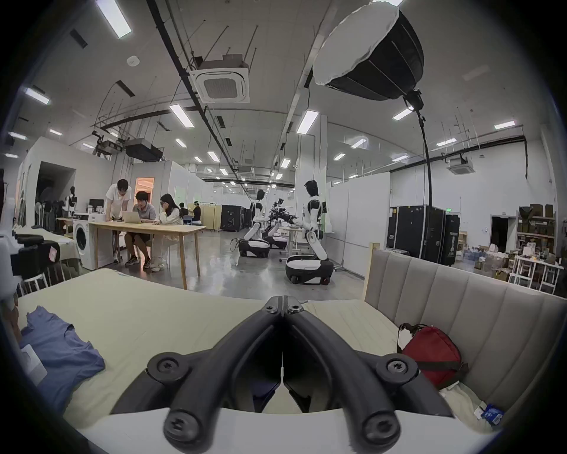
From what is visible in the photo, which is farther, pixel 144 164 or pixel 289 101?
pixel 144 164

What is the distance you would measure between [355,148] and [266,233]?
5.727 meters

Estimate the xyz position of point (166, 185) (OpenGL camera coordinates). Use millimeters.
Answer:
(-4754, 1693, -5606)

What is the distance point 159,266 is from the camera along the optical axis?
82.54 inches

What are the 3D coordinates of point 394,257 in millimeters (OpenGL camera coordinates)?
(574, -156, -736)

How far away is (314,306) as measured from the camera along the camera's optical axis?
2.917ft

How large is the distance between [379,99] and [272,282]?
2.463 metres

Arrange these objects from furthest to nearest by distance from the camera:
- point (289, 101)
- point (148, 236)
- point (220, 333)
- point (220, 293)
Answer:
point (289, 101)
point (148, 236)
point (220, 293)
point (220, 333)

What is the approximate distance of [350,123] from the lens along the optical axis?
5.655m

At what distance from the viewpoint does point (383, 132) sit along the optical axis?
5.618 m

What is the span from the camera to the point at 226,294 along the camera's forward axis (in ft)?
6.083

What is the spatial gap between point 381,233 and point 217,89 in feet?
12.503

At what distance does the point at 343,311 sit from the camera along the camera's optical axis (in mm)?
817

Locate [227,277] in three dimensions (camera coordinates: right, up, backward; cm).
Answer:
(-88.1, -77.9, -244.8)

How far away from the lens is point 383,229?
88.93 inches

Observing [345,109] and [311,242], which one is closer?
[311,242]

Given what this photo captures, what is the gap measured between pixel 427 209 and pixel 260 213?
3.797m

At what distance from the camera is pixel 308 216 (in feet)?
7.904

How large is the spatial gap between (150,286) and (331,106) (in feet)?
21.690

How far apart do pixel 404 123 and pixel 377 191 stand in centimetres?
512.7

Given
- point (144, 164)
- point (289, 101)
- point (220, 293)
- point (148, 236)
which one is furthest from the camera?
point (144, 164)

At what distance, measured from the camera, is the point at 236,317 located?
0.714 meters
